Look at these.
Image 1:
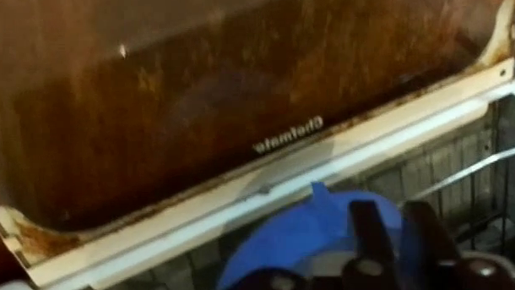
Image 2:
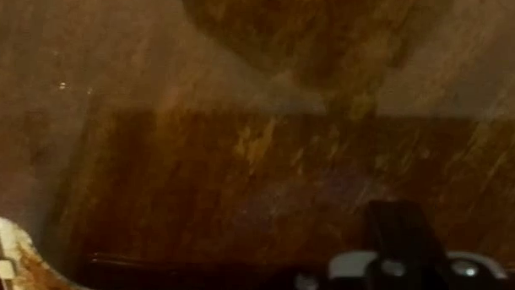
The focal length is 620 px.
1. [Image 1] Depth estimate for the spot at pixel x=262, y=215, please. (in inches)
12.4 inches.
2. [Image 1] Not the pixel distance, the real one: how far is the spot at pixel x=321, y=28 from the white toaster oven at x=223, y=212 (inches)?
4.1 inches.
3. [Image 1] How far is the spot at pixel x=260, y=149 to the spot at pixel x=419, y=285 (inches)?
6.8 inches.
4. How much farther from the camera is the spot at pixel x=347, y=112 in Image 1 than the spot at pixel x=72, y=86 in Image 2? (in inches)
5.4 inches.
